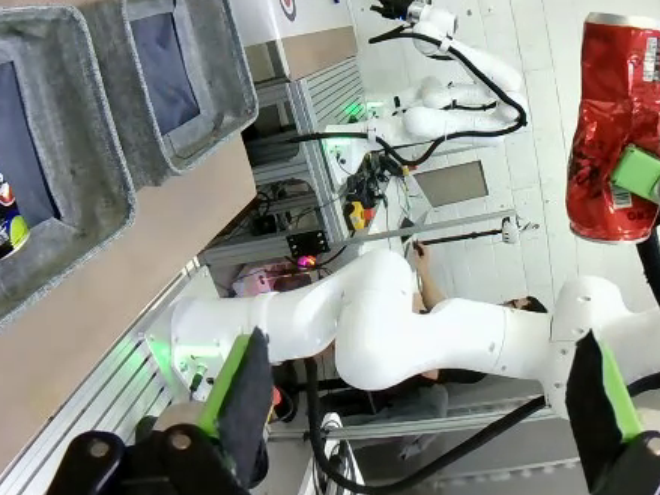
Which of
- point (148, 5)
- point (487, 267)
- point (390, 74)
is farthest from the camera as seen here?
point (487, 267)

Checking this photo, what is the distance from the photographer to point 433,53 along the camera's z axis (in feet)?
6.367

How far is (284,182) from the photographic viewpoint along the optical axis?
237.1 centimetres

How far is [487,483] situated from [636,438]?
9.077 ft

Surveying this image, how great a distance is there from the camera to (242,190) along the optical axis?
3.012 feet

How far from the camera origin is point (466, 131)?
178.9 cm

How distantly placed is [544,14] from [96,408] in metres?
3.168

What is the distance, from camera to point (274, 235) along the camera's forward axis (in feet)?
6.781

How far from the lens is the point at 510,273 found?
11.883 feet

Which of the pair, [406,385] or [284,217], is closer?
[284,217]

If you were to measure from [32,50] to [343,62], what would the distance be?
2.091 m

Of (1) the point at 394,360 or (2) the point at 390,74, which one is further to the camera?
(2) the point at 390,74

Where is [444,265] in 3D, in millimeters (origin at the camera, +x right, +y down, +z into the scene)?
(780, 127, 3694)

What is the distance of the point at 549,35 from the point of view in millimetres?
2937

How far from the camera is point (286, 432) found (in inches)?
45.88

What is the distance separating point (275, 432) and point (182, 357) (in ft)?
1.303

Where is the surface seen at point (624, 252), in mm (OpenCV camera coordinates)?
(2010, 53, 3372)

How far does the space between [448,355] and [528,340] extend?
0.118 meters

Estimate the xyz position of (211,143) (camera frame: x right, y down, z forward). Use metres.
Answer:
(-0.159, -0.135, 0.705)

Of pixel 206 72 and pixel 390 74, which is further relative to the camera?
pixel 390 74

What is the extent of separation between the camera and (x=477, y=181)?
105.68 inches

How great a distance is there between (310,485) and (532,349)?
0.598 metres

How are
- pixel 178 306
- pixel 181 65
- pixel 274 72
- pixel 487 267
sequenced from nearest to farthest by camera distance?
pixel 181 65
pixel 178 306
pixel 274 72
pixel 487 267
